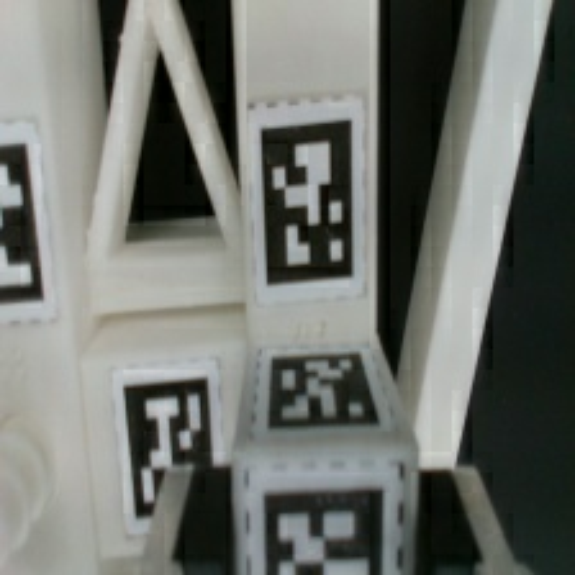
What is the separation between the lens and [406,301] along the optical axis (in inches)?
7.81

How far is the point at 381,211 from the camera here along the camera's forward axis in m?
0.191

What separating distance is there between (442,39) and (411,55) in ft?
0.045

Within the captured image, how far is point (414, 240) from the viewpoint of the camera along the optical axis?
0.193 meters

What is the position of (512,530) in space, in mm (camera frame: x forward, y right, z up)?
(215, 117, -74)

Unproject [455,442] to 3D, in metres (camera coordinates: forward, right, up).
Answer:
(0.177, 0.071, -0.039)

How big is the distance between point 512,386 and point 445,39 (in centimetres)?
10.3

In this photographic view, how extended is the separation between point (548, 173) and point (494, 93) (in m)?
0.055

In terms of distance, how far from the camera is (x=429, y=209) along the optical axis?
188mm

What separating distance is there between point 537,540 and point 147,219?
0.221 metres

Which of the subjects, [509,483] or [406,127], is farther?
[509,483]

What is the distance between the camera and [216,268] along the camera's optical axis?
0.117 meters

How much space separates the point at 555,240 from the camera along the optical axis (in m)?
0.194

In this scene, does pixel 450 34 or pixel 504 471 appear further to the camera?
pixel 504 471

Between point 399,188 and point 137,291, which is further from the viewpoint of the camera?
point 399,188

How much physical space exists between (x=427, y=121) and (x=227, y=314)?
114mm

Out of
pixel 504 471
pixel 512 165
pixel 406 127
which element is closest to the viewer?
pixel 512 165

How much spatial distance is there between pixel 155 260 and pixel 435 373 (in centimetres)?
11.8

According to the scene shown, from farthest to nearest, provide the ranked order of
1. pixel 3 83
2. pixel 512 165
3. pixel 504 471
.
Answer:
1. pixel 504 471
2. pixel 512 165
3. pixel 3 83

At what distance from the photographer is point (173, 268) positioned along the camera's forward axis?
117 millimetres

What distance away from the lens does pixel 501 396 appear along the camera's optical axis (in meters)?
0.206

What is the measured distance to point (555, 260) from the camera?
0.196m

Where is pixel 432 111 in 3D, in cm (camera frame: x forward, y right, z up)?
(18.4, 6.4, 4.4)
